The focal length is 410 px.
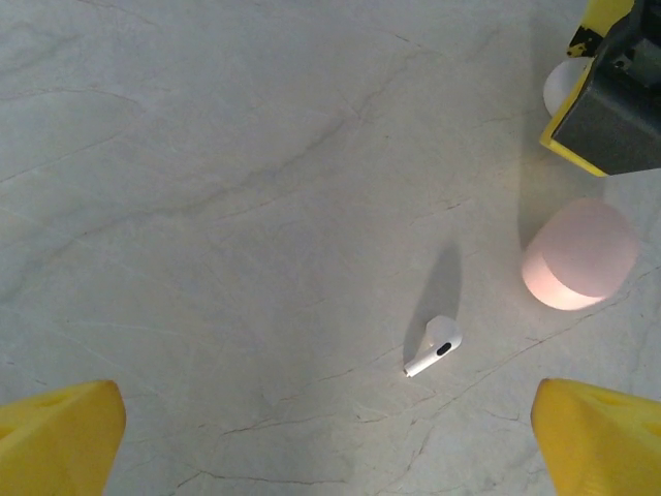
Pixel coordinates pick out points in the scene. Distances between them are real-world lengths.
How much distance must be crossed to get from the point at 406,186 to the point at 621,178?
0.437 ft

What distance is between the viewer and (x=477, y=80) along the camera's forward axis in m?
0.25

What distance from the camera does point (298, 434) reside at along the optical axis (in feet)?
0.57

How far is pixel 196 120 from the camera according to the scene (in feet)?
0.71

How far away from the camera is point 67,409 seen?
0.07 metres

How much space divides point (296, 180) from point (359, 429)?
123 millimetres

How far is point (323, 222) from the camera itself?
206 millimetres

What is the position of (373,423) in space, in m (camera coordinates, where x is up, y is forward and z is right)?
(-0.076, 0.178, 0.021)

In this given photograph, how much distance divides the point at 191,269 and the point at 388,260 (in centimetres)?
9.5

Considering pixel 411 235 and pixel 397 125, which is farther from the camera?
pixel 397 125

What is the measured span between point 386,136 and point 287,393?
14.5cm

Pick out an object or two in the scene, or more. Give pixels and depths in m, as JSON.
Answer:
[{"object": "bench", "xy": [208, 207], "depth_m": 0.201}, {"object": "pink case", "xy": [578, 253], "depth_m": 0.189}]

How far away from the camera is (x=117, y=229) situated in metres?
0.19

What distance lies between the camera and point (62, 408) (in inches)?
2.91

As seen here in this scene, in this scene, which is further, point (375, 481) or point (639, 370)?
point (639, 370)

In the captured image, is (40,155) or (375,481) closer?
(375,481)

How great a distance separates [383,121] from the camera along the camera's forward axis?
0.755 ft

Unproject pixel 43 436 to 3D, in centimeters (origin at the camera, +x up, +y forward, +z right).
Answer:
(-3.2, 6.9, -4.8)
